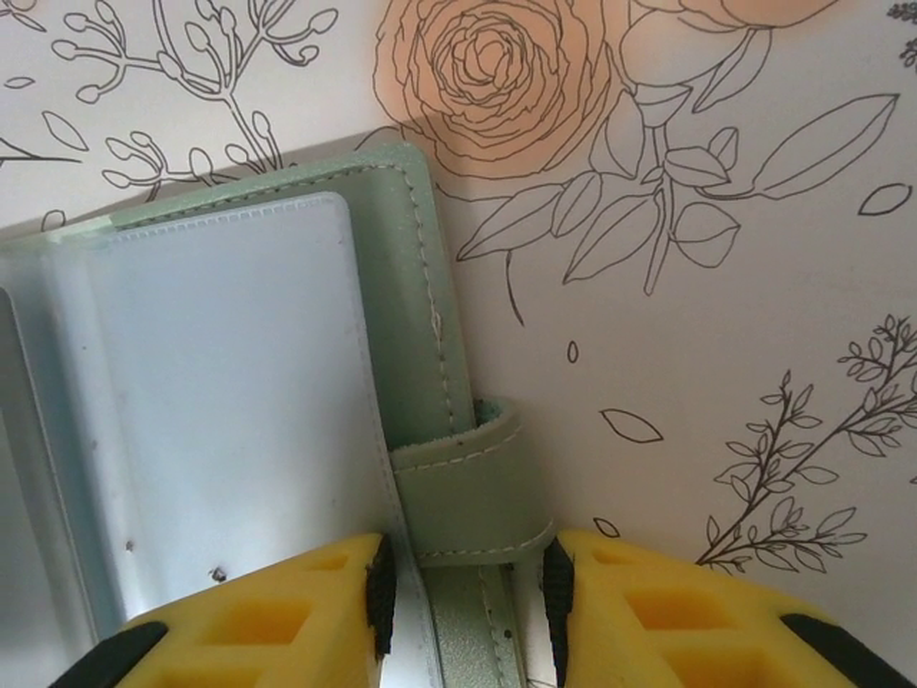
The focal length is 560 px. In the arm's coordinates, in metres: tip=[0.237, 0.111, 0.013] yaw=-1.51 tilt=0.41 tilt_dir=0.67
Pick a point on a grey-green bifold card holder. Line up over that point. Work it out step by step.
Grey-green bifold card holder: at (463, 465)
Where the gripper would land: (469, 556)
Gap right in the picture ≈ 0.000 m
Gap up in the picture ≈ 0.018 m
Picture right, in the arm's axes = (cos(yaw), sin(yaw)) = (cos(-1.51), sin(-1.51)) = (0.061, -0.998)
Picture up, in the arm's axes = (-sin(yaw), cos(yaw)) = (0.998, 0.061)
Move = gap right × picture right + gap up × picture up = 0.000 × (0.061, -0.998) + 0.018 × (0.998, 0.061) = (0.018, 0.001) m
Goal = tip + move = (0.237, 0.111) + (0.018, 0.001) = (0.255, 0.112) m
Length of the move = √(0.018² + 0.001²) = 0.018 m
Already lined up (within 0.02 m)? 0.018 < 0.02, so yes
